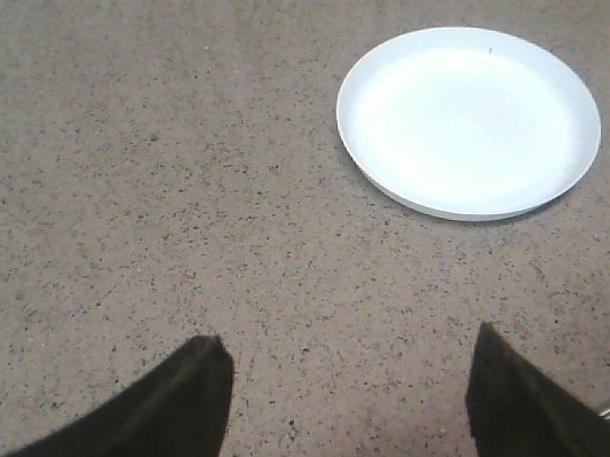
Q1. Can you tell whether the plate is broader than 10 centimeters?
A1. yep

Q2. At what distance from the camera does the plate appear in centimetres? Number only.
A2. 41.3

